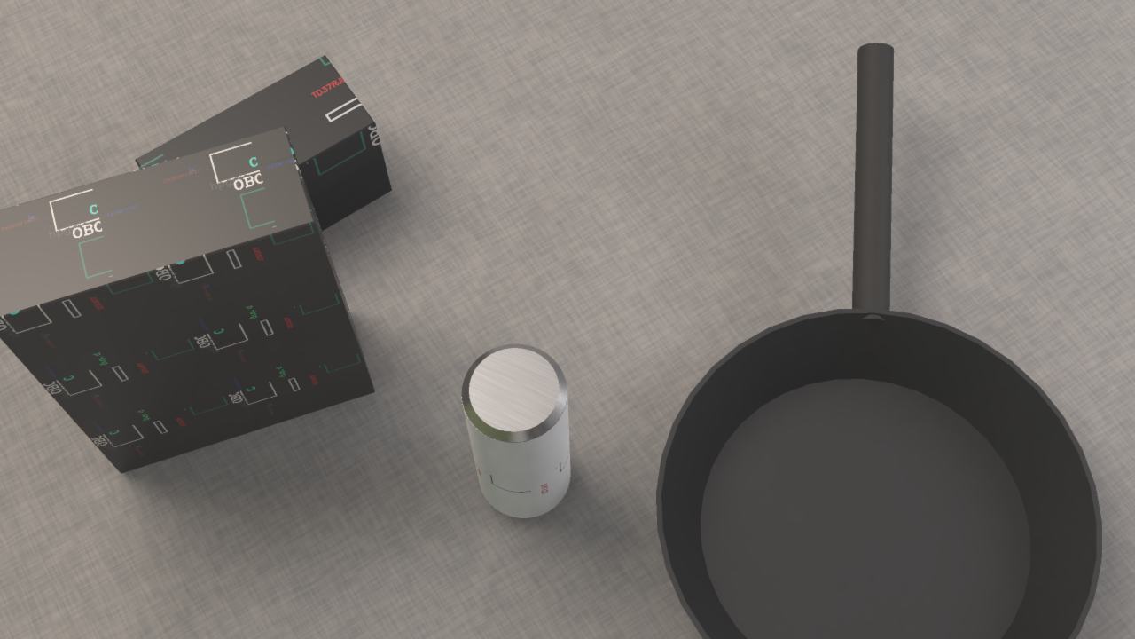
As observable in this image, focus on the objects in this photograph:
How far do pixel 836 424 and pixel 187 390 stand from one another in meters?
0.369

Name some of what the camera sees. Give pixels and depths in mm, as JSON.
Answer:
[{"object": "can", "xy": [519, 429], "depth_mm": 718}]

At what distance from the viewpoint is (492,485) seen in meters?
0.795

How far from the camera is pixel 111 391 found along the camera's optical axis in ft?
2.493

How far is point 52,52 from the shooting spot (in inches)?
38.55

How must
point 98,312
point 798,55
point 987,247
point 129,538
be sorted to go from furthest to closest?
point 798,55
point 987,247
point 129,538
point 98,312

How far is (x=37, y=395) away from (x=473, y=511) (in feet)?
0.895

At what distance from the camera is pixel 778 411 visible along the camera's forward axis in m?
0.859

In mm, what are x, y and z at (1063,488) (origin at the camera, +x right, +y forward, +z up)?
(275, 810, -94)

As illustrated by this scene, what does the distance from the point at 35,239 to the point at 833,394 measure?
0.451m

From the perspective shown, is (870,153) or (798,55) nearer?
(870,153)

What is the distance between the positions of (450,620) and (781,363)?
0.788 feet

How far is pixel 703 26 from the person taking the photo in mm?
981

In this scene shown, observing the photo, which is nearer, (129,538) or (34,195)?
(129,538)

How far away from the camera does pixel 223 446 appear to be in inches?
33.83

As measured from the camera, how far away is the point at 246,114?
86.2cm

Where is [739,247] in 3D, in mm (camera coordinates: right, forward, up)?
(107, 910, 45)

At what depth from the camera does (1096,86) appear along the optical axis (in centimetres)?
95.6
